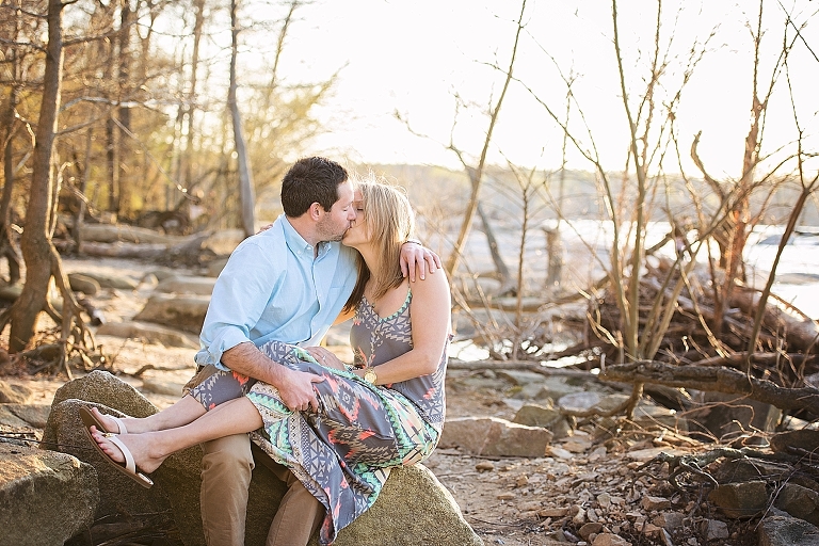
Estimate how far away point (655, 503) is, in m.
5.820
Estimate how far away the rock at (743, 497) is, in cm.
575.0
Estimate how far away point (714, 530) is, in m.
5.407
